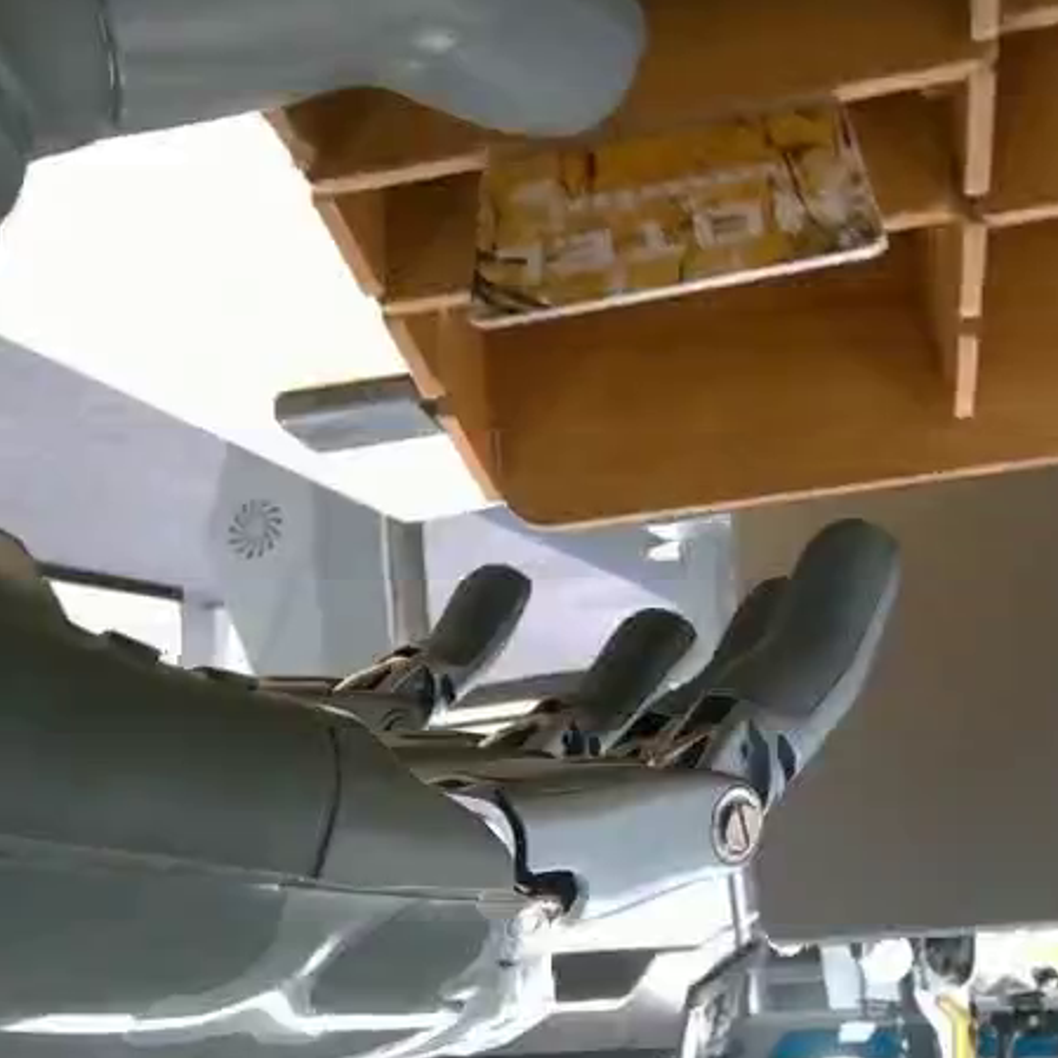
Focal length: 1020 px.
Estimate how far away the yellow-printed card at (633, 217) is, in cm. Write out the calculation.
True size ≈ 5.4 cm
Edge pixels: (477, 243), (867, 179)
Apparent size = sqrt((867 - 477)^2 + (243 - 179)^2) = 395 px
Distance = focal length * true size / apparent size = 1020 * 5.4 / 395 = 13.9 cm
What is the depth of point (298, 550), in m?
1.48
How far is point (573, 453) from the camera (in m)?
0.22
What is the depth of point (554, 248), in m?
0.14
